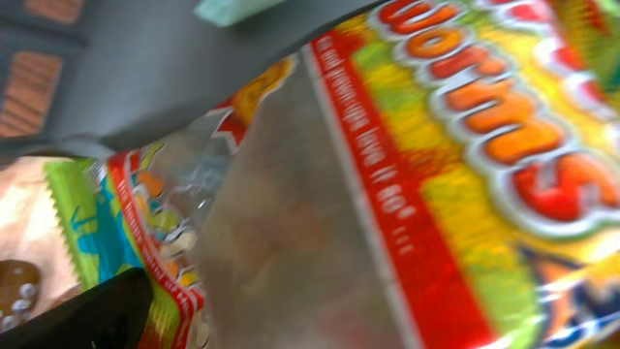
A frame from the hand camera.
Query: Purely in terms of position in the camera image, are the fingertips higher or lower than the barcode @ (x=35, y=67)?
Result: In the camera image, the fingertips appear lower than the barcode @ (x=35, y=67).
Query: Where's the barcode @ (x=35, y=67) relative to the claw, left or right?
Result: My answer: left.
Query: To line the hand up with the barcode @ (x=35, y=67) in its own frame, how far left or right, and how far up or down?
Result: Move the gripper 69 mm left and 62 mm up.
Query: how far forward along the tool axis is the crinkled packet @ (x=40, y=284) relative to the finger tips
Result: 9 mm forward.
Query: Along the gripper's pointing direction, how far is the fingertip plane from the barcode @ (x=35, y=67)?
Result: Estimated 12 mm.
